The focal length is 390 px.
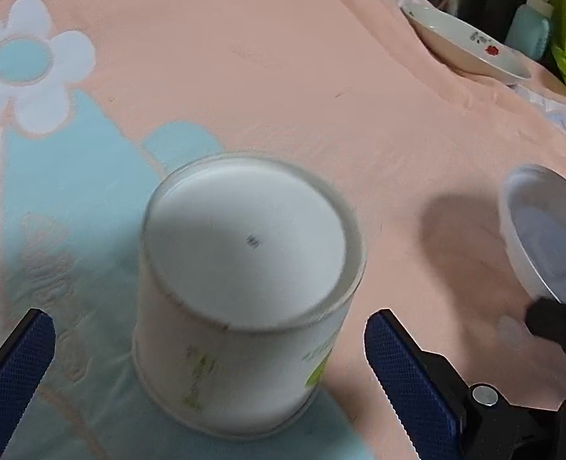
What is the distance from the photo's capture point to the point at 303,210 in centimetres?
9.5

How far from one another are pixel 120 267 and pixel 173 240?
0.097 meters

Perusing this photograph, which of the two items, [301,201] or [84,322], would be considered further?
[84,322]

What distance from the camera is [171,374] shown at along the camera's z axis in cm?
10.0

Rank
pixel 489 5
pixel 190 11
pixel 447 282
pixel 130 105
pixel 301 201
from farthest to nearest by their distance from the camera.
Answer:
pixel 489 5
pixel 190 11
pixel 130 105
pixel 447 282
pixel 301 201

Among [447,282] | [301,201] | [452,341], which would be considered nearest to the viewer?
[301,201]

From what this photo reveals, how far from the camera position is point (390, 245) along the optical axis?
0.201 metres

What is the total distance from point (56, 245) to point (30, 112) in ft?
0.328

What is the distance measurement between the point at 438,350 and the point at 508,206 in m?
0.073

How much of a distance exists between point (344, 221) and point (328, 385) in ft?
0.283

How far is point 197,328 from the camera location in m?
0.076

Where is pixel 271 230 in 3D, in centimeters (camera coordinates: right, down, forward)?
(-0.3, 0.0, 9.0)

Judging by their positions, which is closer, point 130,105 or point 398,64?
point 130,105

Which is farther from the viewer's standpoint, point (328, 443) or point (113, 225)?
point (113, 225)

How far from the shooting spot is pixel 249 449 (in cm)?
12.8

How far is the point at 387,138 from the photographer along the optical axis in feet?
0.850

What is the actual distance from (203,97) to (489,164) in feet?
0.721

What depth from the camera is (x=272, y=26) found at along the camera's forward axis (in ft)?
0.897

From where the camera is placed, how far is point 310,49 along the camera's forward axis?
0.930ft

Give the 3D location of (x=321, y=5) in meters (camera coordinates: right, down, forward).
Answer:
(0.040, -0.186, 0.285)

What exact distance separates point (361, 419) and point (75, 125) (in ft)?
0.743

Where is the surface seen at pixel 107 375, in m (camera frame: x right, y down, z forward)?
(-0.067, 0.059, 0.134)

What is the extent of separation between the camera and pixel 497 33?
1.653 feet
